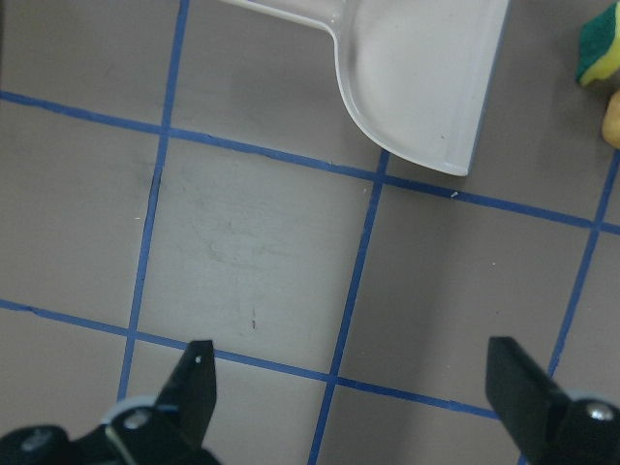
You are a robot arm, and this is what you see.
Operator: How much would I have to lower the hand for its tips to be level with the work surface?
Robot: About 341 mm
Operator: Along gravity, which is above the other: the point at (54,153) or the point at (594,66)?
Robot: The point at (594,66)
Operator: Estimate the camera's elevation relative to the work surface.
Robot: About 494 mm
